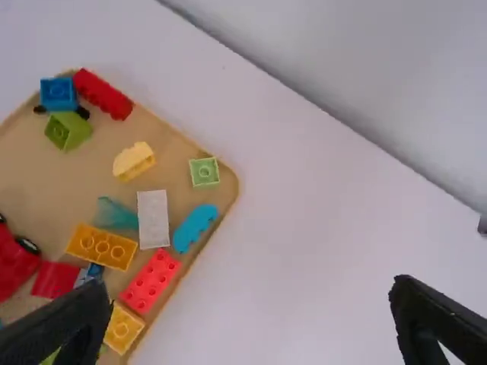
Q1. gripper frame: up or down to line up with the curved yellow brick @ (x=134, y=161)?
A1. Down

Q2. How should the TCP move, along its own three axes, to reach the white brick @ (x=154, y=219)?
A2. Left by 10.7 cm; down by 10.7 cm; forward by 21.0 cm

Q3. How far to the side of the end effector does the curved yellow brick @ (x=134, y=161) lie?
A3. Left by 12.7 cm

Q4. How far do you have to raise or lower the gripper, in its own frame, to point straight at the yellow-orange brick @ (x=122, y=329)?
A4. Down by 18.3 cm

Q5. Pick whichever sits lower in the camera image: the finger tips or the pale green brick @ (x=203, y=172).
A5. The finger tips

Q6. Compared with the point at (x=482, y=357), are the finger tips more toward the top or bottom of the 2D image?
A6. Top

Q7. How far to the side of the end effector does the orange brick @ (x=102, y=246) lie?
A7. Left by 15.3 cm

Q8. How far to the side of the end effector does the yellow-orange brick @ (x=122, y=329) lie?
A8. Left by 12.6 cm

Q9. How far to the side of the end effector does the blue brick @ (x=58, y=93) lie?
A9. Left by 21.7 cm

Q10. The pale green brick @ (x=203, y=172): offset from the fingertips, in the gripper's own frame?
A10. Left by 5.5 cm; down by 6.9 cm; forward by 25.1 cm

